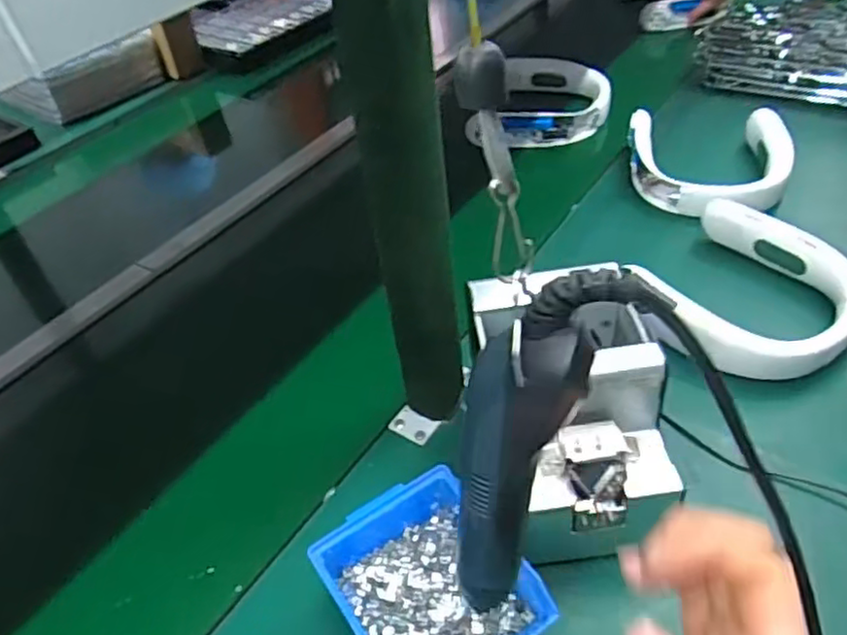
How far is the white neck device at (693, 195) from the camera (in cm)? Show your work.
Edges: (629, 163), (794, 162)
Real size ≈ 21.2 cm
Size in the image = √((794 - 629)² + (163 - 162)²) = 165 px
Focal length ≈ 670 px
Distance = focal length × real size / size in the image = 670 × 21.2 / 165 = 86.1 cm
